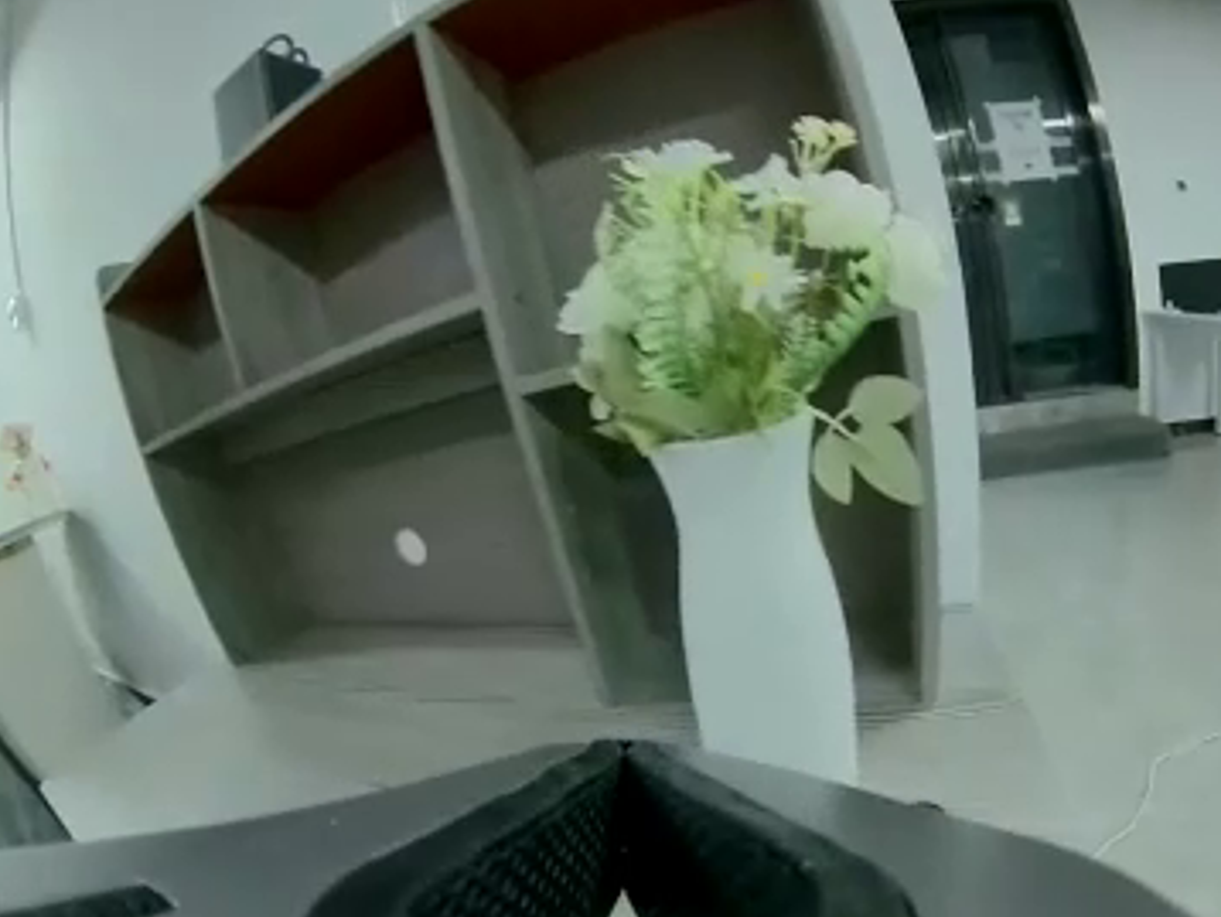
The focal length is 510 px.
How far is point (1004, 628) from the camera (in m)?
1.363
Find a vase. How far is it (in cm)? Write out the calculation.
Pixel: (762, 608)
Opposite edges: (682, 622), (837, 596)
Size in the image = √((837 − 682)² + (622 − 596)²) = 157 px
True size ≈ 7.7 cm
Depth = focal length × true size ÷ size in the image = 510 × 7.7 ÷ 157 = 25.0 cm
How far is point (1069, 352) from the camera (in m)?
2.294
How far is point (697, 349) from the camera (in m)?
0.176
